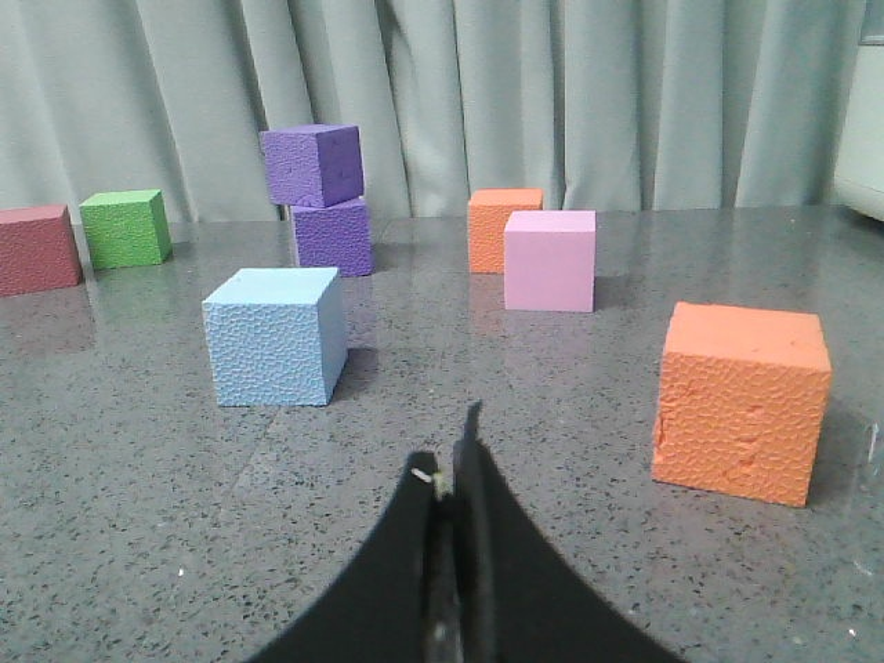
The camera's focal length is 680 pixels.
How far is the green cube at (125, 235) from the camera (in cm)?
62.4
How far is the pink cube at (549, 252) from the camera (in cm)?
50.7
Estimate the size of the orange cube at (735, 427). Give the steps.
Real size ≈ 8.0 cm
Edge pixels: (724, 492), (757, 310)
Size in pixels = √((757 - 724)² + (492 - 310)²) = 185 px
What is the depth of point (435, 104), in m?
0.73
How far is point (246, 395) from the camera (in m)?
0.37
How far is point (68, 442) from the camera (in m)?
0.34
